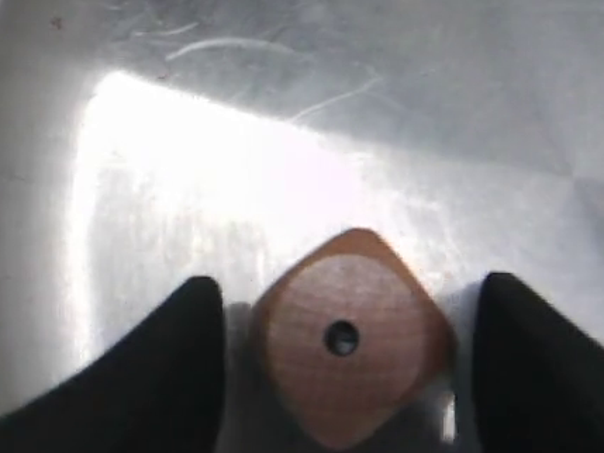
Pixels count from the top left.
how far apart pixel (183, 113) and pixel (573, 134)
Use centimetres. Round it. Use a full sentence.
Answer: Measured point to point, pixel (183, 113) and pixel (573, 134) are 8 centimetres apart.
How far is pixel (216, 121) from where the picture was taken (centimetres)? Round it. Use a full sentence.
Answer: The distance between the camera and pixel (216, 121) comes out to 14 centimetres.
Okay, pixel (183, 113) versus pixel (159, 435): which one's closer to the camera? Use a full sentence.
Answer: Weighing pixel (183, 113) against pixel (159, 435) for camera distance, the nearer is pixel (159, 435).
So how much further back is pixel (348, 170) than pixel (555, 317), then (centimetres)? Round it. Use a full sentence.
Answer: Relative to pixel (555, 317), pixel (348, 170) is further back by 4 centimetres.
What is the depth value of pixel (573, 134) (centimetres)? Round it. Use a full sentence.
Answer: The camera depth at pixel (573, 134) is 14 centimetres.
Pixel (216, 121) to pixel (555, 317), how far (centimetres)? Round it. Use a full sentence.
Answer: A straight line from pixel (216, 121) to pixel (555, 317) would be 8 centimetres long.
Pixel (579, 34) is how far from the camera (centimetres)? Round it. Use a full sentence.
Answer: The camera sees pixel (579, 34) at a depth of 14 centimetres.
